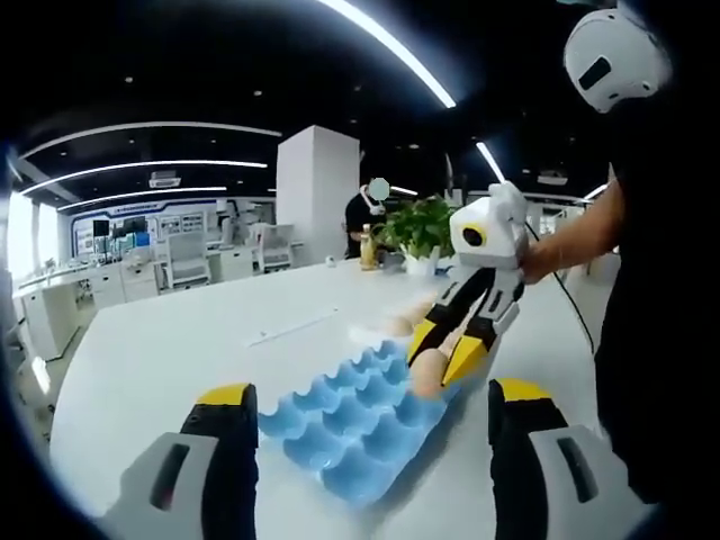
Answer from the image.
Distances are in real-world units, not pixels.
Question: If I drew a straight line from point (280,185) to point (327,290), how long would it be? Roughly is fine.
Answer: 337cm

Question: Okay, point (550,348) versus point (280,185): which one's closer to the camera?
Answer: Point (550,348)

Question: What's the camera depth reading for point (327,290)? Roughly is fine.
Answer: 77cm

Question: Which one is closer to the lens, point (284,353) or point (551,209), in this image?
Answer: Point (284,353)

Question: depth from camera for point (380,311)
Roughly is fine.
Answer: 59cm

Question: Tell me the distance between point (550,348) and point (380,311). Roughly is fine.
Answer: 41cm

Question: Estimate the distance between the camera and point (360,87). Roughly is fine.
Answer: 234cm

